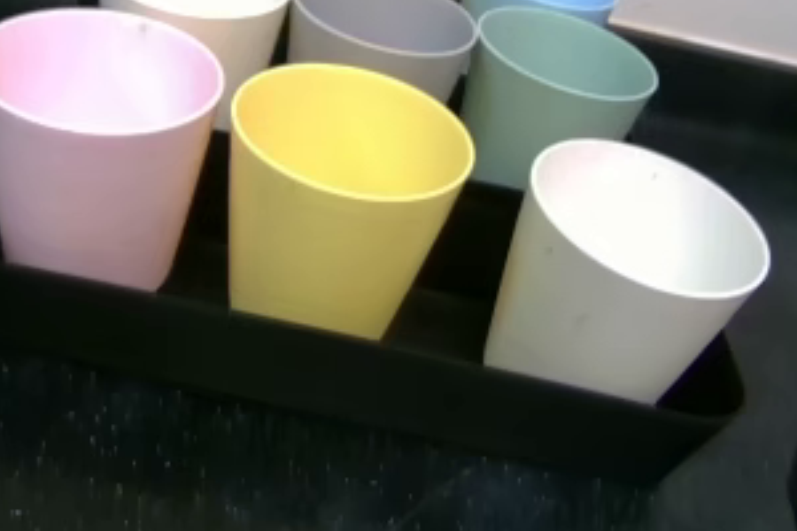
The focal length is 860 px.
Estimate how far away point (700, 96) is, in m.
0.509
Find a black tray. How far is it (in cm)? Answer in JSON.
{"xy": [415, 386], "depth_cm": 27.2}
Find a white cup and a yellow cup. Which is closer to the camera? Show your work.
White cup: pixel (604, 264), depth: about 23.7 cm
Yellow cup: pixel (349, 155), depth: about 30.4 cm
Depths: 23.7 < 30.4
Closer to the camera: white cup
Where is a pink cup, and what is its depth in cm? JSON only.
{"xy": [96, 86], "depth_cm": 29.4}
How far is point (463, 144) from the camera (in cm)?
27.4
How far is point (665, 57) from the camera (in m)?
0.497
